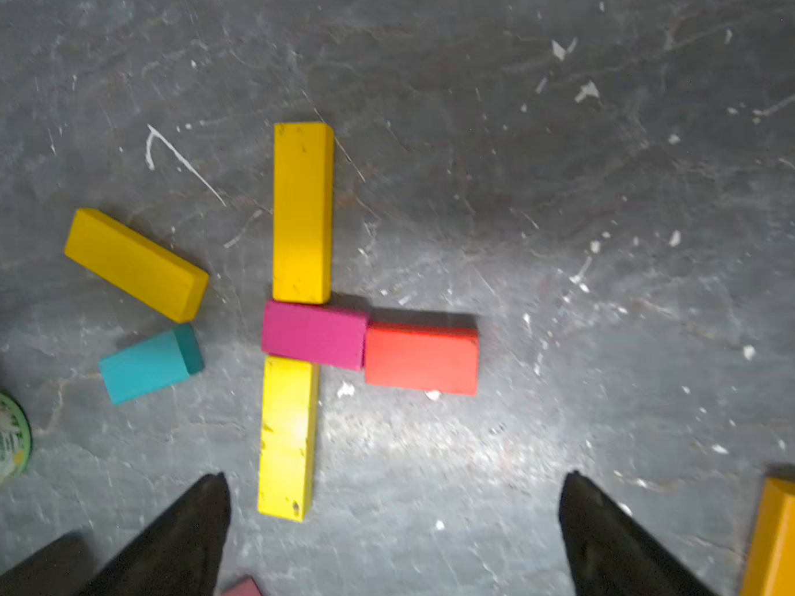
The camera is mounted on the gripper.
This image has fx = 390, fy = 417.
> is the magenta block at column 314, row 334 more right than the gripper fingers
A) Yes
B) No
B
> Give me the side offset to the red block at column 417, row 358, measured from the fingertips.
0.5 cm right
> Is the fingertip distance to the long yellow bar at column 161, row 278 shorter than 12 cm?
A) Yes
B) No
B
> Is the gripper going to be short of the red block at column 417, row 358 even after moving 17 cm in the direction it points?
A) Yes
B) No
B
> How far is it, along the gripper's heading, from the fingertips to the magenta block at column 314, row 334?
A) 5.3 cm
B) 11.3 cm
B
